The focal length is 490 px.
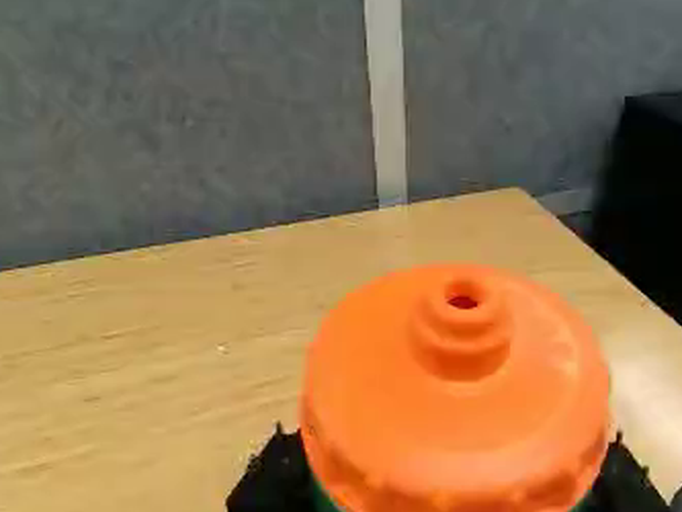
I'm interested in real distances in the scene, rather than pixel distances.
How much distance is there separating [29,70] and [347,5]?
304mm

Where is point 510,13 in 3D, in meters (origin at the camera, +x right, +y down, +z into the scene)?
(0.205, -0.289, 0.600)

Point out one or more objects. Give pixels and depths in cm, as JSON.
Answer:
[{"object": "grey partition", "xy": [82, 46], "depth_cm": 53.8}, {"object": "bench", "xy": [41, 435], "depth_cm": 38.6}]

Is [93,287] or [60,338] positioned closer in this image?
[60,338]

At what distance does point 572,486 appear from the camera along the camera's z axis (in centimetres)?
7.9

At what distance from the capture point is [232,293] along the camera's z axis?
518 mm

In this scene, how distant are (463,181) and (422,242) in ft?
0.590

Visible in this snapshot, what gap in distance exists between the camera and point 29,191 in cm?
58.9

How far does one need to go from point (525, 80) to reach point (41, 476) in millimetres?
651

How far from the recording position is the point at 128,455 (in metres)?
0.359

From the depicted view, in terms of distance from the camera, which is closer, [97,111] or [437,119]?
[97,111]

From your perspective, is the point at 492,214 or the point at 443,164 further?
the point at 443,164

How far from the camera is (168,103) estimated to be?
57.7 centimetres

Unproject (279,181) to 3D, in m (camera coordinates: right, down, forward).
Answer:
(-0.070, -0.088, 0.644)

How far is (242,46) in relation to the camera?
56.5 cm

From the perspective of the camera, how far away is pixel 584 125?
697 millimetres

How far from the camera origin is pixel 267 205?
2.150 feet

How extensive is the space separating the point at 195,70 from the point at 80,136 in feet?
0.431
